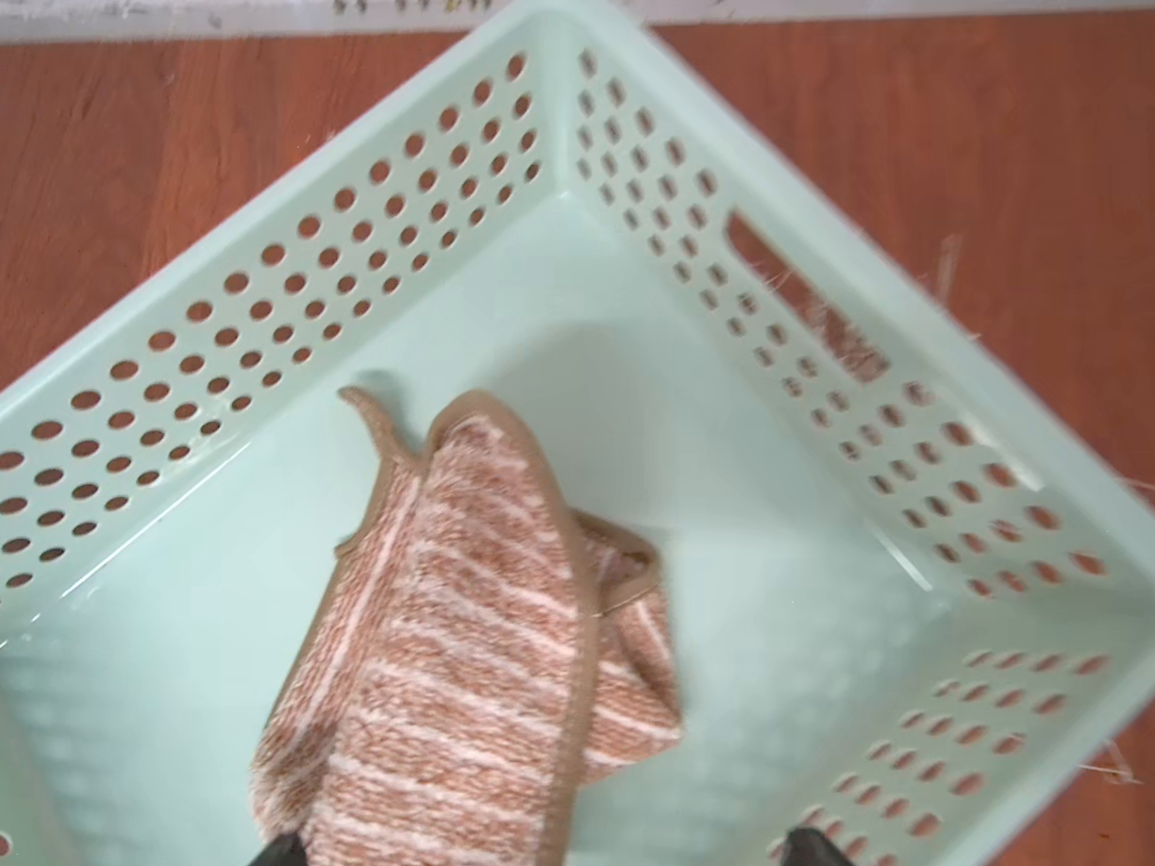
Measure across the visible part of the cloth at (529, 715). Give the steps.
Physical size ≈ 13.5 cm
Endpoints: (295, 661), (666, 748)
Size in the image = √((666 - 295)² + (748 - 661)²) = 381 px
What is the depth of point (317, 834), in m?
0.189
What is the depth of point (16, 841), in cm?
22.6
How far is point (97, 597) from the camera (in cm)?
26.2
